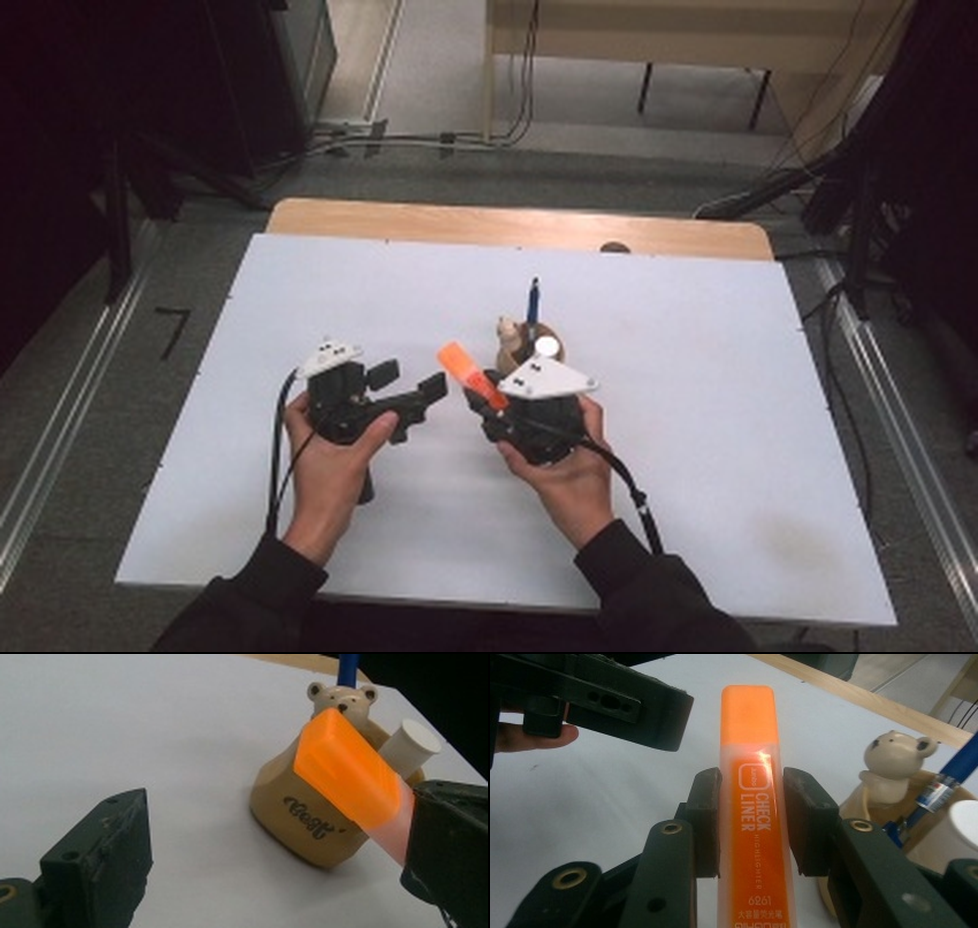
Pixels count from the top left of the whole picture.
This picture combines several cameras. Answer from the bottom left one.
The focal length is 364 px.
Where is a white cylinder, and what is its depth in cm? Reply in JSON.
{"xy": [412, 746], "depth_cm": 19.5}
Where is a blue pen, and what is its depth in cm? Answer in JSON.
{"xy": [348, 656], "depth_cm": 21.3}
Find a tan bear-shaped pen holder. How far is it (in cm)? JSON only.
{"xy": [306, 820], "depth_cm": 21.5}
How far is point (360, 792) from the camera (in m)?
0.115
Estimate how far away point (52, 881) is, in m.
0.065
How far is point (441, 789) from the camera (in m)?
0.139
